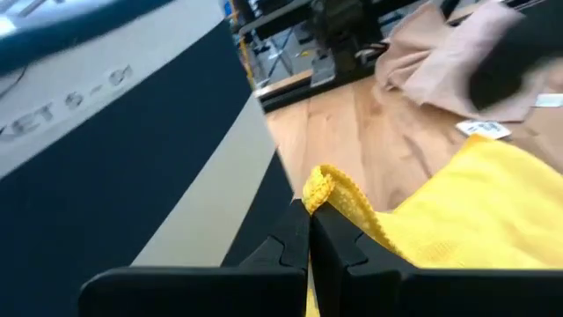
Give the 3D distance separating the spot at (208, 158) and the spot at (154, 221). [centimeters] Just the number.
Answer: 6.0
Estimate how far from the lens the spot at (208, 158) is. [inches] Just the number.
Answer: 8.0
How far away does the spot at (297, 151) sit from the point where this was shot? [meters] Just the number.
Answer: 0.468
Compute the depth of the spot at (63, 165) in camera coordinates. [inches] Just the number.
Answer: 4.7
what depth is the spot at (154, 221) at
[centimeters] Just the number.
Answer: 15.9
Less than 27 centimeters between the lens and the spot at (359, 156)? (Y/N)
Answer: N
